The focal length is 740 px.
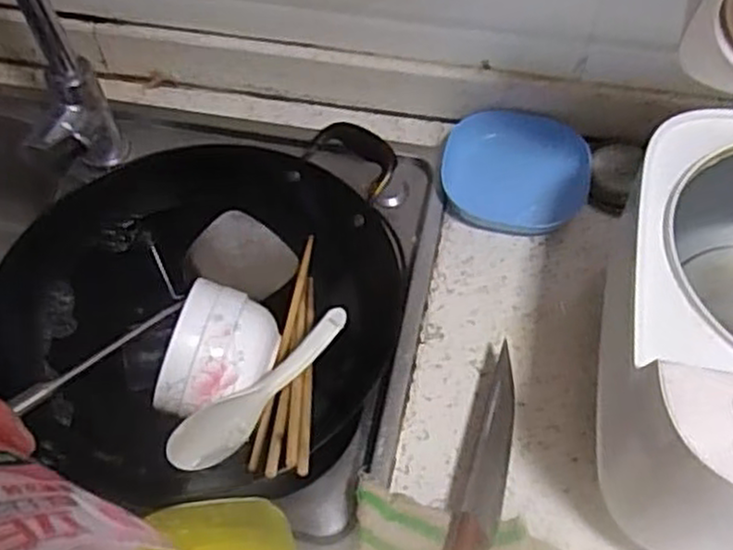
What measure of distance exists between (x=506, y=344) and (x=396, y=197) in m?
0.18

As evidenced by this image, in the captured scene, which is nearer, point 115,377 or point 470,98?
point 115,377

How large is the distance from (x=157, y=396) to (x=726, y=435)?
15.71 inches

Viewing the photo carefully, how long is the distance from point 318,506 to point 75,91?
0.40 m

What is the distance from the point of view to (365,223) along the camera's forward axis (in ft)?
2.14

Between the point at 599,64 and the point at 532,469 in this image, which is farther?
the point at 599,64

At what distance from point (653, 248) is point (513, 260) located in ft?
0.60

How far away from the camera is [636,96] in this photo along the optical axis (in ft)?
2.19

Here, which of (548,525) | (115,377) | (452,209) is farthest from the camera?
(452,209)

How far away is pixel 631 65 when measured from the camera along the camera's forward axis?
2.140ft

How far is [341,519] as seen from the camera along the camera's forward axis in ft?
1.76

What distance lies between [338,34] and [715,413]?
0.48 metres

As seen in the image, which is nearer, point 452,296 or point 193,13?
point 452,296

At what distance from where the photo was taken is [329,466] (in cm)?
56.7

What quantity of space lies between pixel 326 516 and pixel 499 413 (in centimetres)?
15.1

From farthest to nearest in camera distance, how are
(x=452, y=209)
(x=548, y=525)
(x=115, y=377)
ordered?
(x=452, y=209), (x=115, y=377), (x=548, y=525)

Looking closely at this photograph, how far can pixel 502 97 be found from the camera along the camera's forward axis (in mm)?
703

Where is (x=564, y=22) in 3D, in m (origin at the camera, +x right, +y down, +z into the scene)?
(0.172, -0.220, 0.644)

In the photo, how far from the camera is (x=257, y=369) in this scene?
1.887ft

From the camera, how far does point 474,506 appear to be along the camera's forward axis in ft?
1.66

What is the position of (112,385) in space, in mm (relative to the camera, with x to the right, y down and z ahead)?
(-208, 91, 605)

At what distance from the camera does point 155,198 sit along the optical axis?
0.70 meters

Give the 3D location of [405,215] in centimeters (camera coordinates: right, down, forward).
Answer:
(3.7, -5.6, 69.2)
